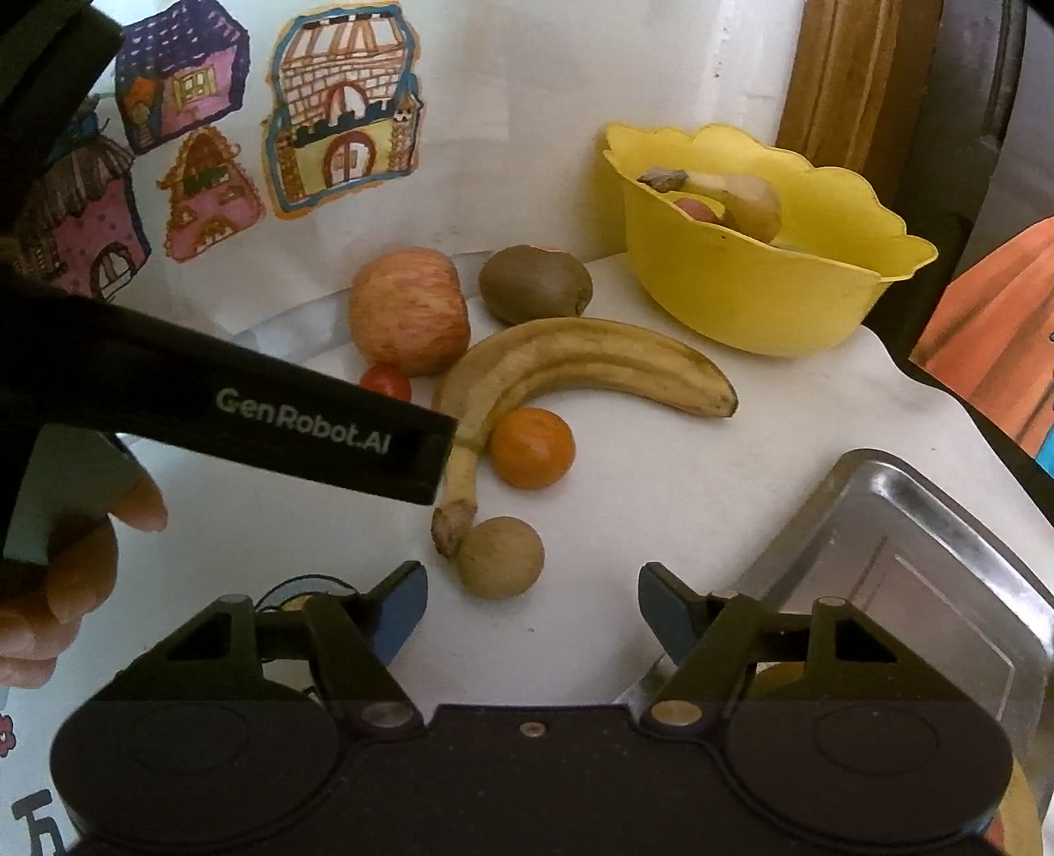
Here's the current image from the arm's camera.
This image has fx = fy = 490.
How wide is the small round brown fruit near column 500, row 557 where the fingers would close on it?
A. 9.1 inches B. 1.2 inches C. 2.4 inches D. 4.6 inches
B.
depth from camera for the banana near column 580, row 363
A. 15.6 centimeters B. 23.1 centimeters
B.
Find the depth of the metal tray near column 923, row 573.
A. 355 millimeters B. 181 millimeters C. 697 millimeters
B.
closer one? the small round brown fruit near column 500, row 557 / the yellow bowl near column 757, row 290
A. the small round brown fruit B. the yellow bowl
A.
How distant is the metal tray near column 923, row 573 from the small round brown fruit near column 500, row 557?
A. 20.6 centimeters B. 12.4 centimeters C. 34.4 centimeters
A.
